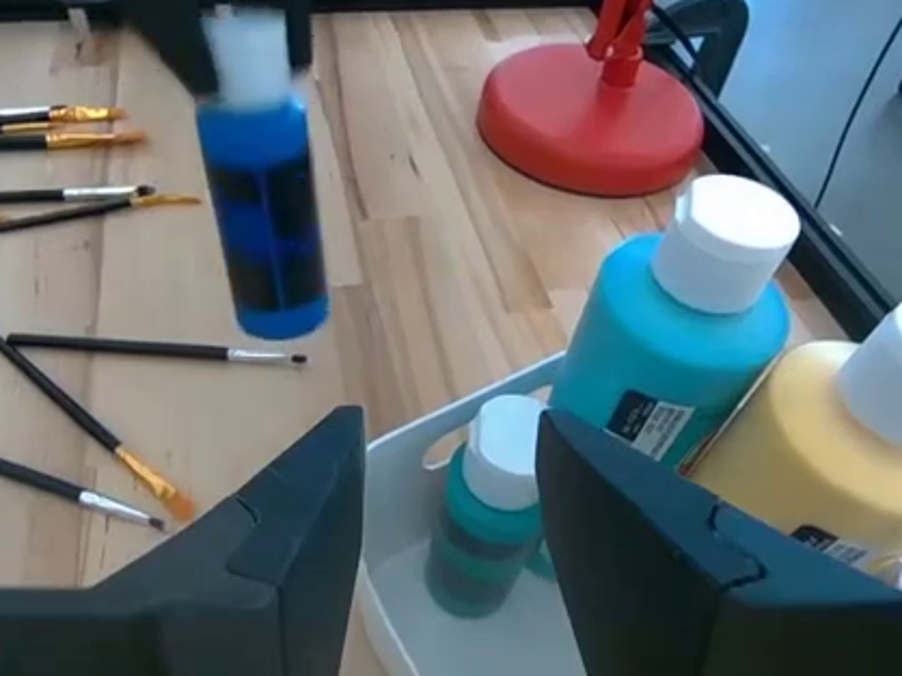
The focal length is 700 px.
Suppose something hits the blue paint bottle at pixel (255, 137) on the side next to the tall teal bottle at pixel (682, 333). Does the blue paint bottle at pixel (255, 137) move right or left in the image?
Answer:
left
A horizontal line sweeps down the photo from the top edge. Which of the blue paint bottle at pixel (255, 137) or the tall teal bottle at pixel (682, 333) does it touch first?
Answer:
the blue paint bottle
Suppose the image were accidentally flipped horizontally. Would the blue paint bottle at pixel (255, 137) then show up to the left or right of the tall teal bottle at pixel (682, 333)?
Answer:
right
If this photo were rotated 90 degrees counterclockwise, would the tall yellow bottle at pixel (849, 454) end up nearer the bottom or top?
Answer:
top
